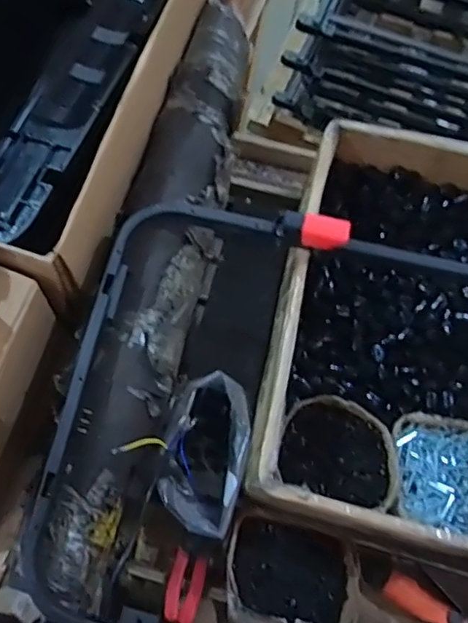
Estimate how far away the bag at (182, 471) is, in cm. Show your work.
Edge pixels: (217, 371), (191, 534)
True size ≈ 22.5 cm
Size in the image = √((217 - 191)² + (534 - 371)²) = 165 px
Focal length ≈ 570 px
Distance = focal length × true size / size in the image = 570 × 22.5 / 165 = 77.7 cm
